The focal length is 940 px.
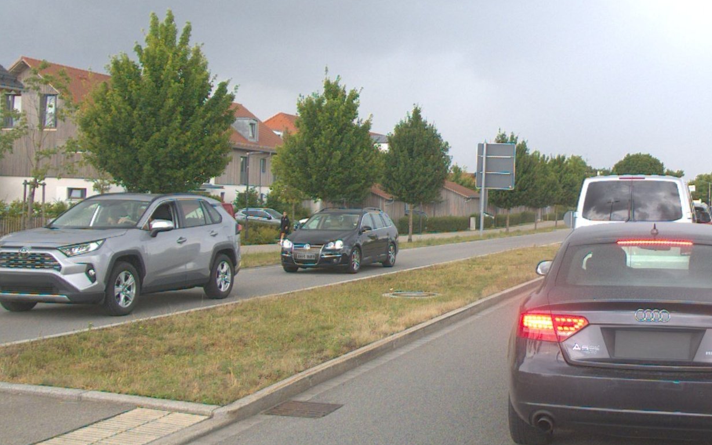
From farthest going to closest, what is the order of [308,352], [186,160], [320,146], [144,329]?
[320,146]
[186,160]
[144,329]
[308,352]

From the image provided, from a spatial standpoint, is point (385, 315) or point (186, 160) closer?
point (385, 315)

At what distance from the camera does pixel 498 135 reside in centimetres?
7258

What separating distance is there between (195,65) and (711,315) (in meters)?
24.8

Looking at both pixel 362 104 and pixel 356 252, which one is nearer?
pixel 356 252

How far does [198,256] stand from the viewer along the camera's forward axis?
14.8 m

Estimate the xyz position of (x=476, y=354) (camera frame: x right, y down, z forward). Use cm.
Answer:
(127, 132, 980)

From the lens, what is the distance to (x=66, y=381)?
7790mm

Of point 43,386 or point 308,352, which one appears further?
point 308,352

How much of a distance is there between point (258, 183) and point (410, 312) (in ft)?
224

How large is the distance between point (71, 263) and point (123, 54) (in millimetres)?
15968

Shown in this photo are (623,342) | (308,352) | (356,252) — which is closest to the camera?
(623,342)

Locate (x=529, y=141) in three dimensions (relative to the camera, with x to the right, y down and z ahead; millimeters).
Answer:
(13534, -6083, 72439)

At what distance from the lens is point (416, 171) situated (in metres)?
49.2

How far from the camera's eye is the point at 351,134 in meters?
38.1

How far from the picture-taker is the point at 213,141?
89.6 ft

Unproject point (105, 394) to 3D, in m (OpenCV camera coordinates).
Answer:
(-1.89, 1.24, 7.36)

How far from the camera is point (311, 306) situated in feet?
43.3

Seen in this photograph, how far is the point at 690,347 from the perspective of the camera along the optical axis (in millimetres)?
4943

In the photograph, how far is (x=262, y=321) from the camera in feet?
38.3

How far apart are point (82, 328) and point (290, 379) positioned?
15.8 ft

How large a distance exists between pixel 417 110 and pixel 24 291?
129 ft

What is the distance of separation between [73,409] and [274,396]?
57.2 inches
